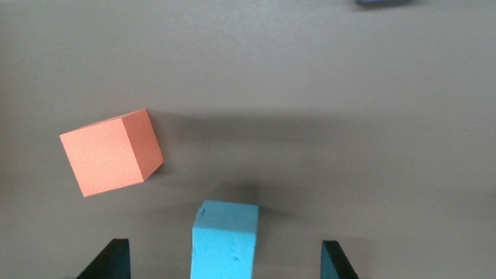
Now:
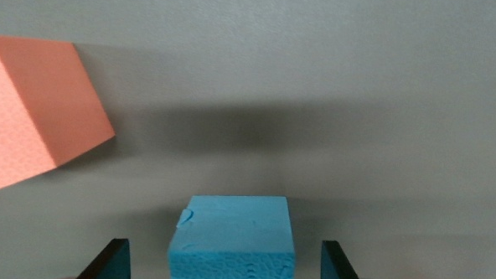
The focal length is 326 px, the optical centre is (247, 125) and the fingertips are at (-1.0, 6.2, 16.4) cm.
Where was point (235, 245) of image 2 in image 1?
[226, 228]
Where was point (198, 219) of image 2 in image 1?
[208, 213]
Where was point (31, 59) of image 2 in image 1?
[133, 125]
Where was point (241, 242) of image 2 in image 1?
[229, 226]
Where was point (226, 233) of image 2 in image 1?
[222, 222]
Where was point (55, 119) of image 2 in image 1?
[143, 156]
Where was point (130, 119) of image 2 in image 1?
[173, 152]
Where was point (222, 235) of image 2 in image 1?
[220, 223]
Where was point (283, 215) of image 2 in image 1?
[254, 215]
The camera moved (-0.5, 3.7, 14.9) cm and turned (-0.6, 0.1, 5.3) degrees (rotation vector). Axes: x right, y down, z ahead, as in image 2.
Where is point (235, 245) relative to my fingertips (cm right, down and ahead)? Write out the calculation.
Same point in image 1: (226, 228)
Lens distortion: small
With the camera's turn undone = (226, 228) rotated by (0.6, -0.1, -5.3) degrees = (235, 226)
Disparity in y = 226 - 245 = -19 px
Pixels from centre = 226 - 125 = 101 px
Depth = (focal length × move down - pixels from centre × move ahead) / disparity = (326 × 3.7 - 101 × 14.9) / (-19) = (1206.2 - 1504.9) / (-19) = -298.7 / (-19) = 15.7 cm
Right of the camera = (x - centre x) × depth / focal length = (235 - 247) × 15.7 / 326 = -0.6 cm
Down from the camera = (y - centre y) × depth / focal length = (245 - 125) × 15.7 / 326 = 5.8 cm
Offset = (right, down, depth) - fingertips = (-0.6, 5.8, 15.7) - (-1.0, 6.2, 16.4) = (0.4, -0.4, -0.7) cm
Between the fingers? yes
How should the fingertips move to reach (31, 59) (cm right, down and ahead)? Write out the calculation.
Same point in image 1: (133, 125)
Lens distortion: small
With the camera's turn undone = (133, 125) rotated by (0.6, -0.1, -5.3) degrees = (133, 132)
Disparity in x = 133 - 31 = 102 px
Pixels from centre = 133 - 247 = -114 px
Depth = (focal length × move right - pixels from centre × move ahead) / disparity = (326 × (-0.5) - (-114) × 14.9) / 102 = (-163 - (-1698.6)) / 102 = 1535.6 / 102 = 15.1 cm
Right of the camera = (x - centre x) × depth / focal length = (31 - 247) × 15.1 / 326 = -10.0 cm
Down from the camera = (y - centre y) × depth / focal length = (59 - 125) × 15.1 / 326 = -3.1 cm
Offset = (right, down, depth) - fingertips = (-10.0, -3.1, 15.1) - (-1.0, 6.2, 16.4) = (-9.0, -9.3, -1.3) cm
Between the fingers? no
